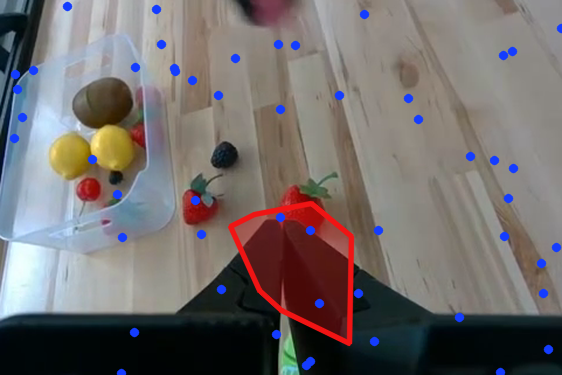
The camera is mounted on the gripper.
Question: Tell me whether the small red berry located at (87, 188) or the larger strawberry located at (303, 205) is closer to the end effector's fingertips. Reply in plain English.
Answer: Between the small red berry located at (87, 188) and the larger strawberry located at (303, 205), the closer to the fingers is the larger strawberry.

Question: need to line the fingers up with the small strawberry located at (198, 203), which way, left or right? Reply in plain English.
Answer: To line up with the small strawberry located at (198, 203), the gripper must shift left.

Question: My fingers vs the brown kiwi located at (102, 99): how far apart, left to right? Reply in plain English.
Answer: The side-to-side move that centers the gripper on the brown kiwi located at (102, 99) is 16.7cm left.

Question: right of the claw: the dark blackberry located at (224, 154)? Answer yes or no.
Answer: no

